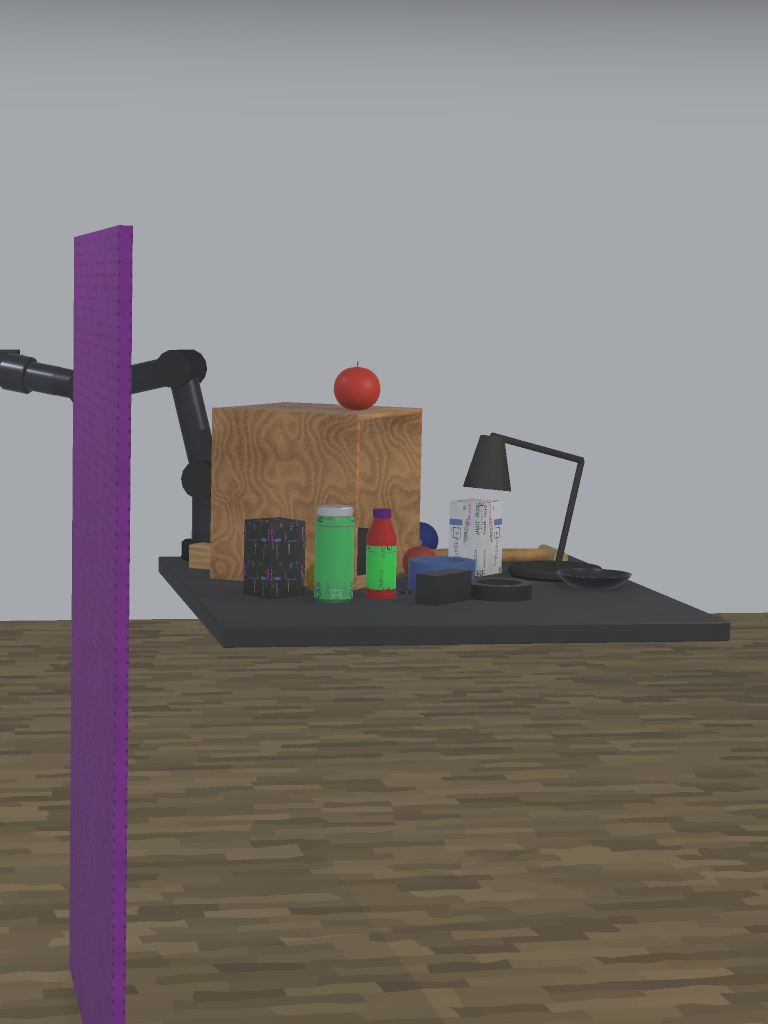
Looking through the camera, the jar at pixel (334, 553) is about 11.4 feet away.
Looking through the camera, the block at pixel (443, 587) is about 11.4 feet away.
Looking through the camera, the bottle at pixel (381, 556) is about 11.6 feet away.
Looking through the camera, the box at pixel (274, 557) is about 11.5 feet away.
